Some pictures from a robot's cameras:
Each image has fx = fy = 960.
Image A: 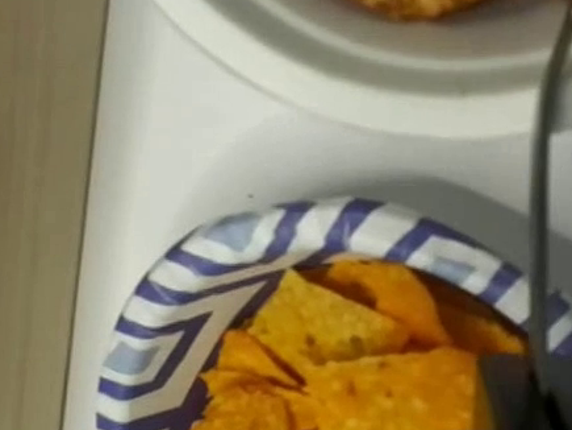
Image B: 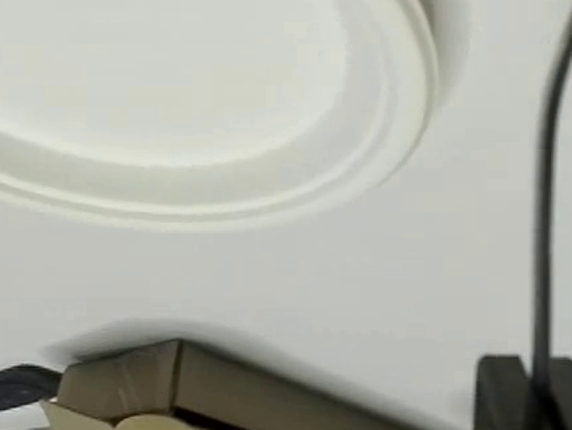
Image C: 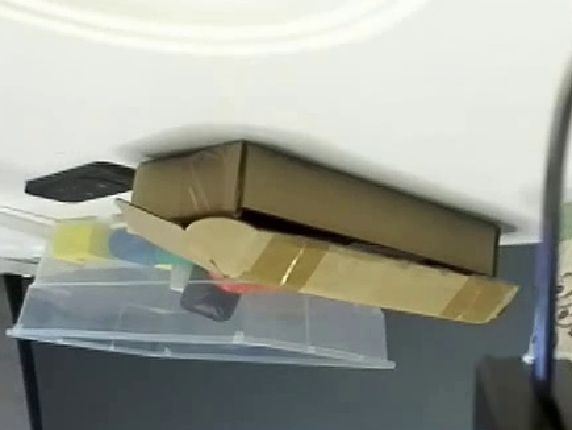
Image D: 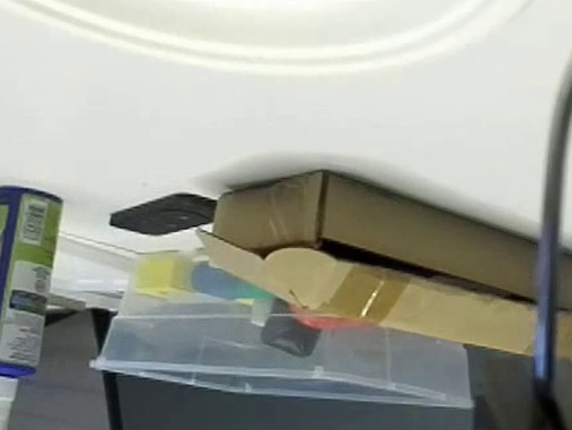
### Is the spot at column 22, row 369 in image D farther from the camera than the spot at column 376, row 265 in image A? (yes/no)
yes

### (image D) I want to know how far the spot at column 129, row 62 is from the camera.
about 45.9 cm

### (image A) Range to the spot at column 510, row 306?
about 19.5 cm

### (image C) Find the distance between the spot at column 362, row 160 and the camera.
about 61.2 cm

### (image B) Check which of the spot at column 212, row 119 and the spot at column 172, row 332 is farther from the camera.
the spot at column 172, row 332

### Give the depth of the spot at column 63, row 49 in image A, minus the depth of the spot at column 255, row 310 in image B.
-27.8 cm

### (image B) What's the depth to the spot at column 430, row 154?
about 36.2 cm

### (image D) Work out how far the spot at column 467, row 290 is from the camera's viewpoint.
about 62.1 cm

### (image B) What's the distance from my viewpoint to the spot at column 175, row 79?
about 33.8 cm

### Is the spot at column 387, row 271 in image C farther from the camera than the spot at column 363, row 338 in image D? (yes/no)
no

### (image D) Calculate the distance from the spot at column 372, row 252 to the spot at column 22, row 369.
about 29.1 cm

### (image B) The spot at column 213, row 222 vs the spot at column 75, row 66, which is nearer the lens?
the spot at column 75, row 66

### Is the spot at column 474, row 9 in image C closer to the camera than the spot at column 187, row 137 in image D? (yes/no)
yes

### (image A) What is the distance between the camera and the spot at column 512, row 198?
about 22.4 cm

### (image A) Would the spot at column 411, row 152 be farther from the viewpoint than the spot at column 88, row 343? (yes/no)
no

